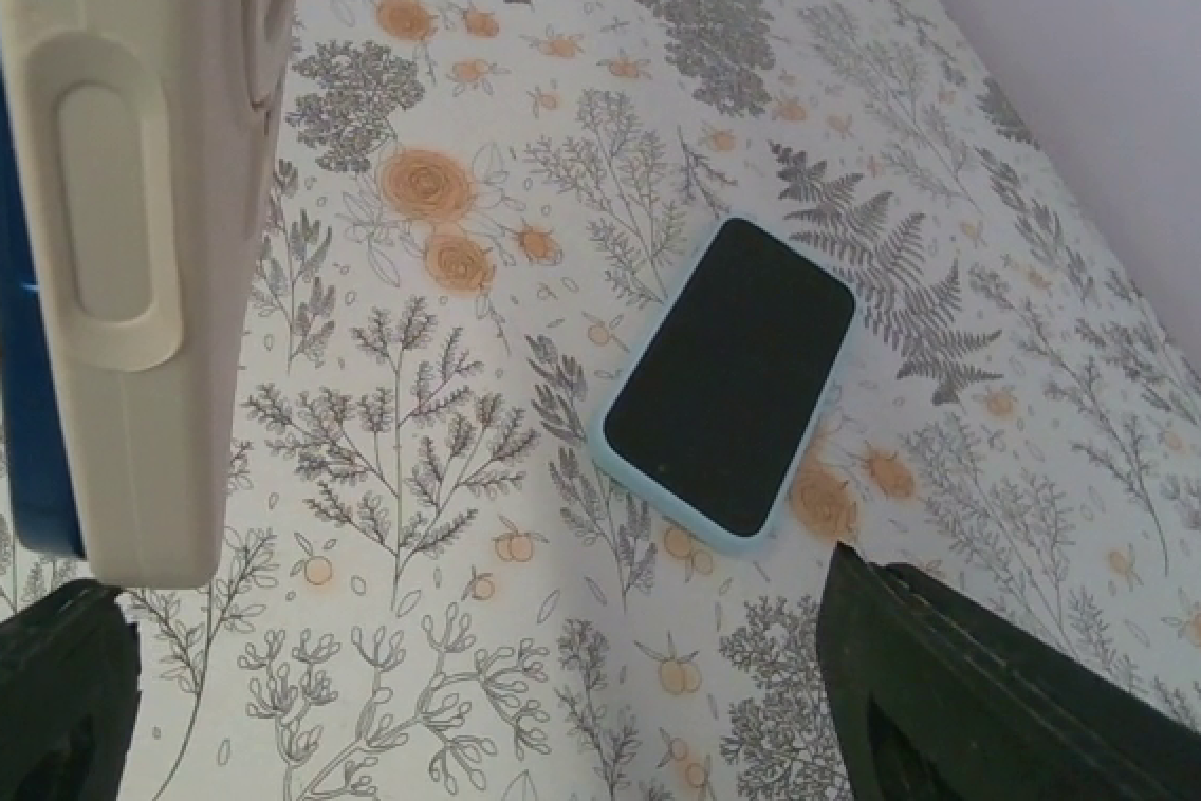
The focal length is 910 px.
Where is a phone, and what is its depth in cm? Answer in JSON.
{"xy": [703, 425], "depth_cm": 34.8}
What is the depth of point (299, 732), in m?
0.266
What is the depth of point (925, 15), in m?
0.585
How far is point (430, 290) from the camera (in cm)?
36.5
